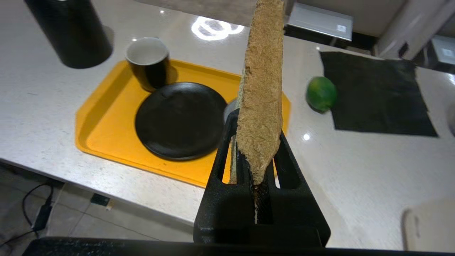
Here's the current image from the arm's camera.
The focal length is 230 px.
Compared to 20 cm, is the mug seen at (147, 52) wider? No
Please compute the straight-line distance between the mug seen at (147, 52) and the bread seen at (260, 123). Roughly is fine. About 51 cm apart.
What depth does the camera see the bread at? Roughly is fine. The camera is 9 cm from the bread.
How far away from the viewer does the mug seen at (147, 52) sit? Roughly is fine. 52 cm or so.
